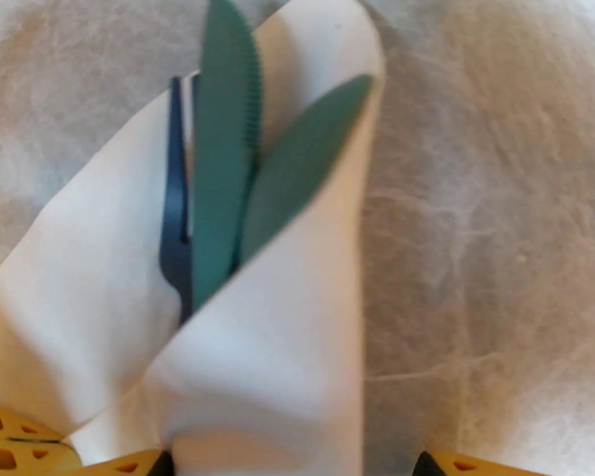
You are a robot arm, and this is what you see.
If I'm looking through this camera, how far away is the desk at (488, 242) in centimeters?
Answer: 8.7 cm
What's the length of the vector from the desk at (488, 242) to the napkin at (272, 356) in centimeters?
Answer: 5.9 cm
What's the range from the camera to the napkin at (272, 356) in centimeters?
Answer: 7.0 cm
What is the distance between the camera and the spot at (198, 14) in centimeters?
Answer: 8.7 cm
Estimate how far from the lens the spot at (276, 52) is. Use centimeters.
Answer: 8.5 cm
